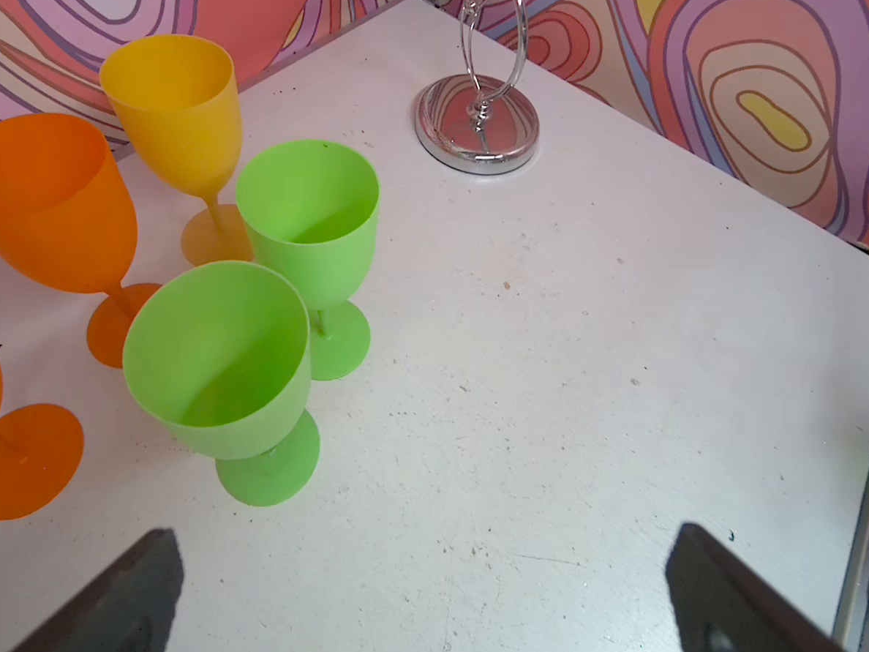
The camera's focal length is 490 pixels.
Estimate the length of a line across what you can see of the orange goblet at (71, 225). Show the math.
Physical span ≈ 7.7 cm
Endpoints: (22, 273), (121, 177)
Span in the image = √((121 - 22)² + (273 - 177)²) = 138 px
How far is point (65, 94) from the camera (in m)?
0.477
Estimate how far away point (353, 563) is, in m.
0.336
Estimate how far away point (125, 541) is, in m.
0.330
